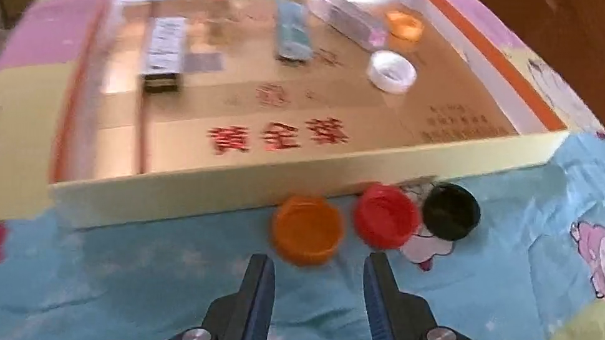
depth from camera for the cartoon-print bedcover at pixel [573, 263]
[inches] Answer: Around 7.5 in.
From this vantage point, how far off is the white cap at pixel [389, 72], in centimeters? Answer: About 25.8 cm from the camera.
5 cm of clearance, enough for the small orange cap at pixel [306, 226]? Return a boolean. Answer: True
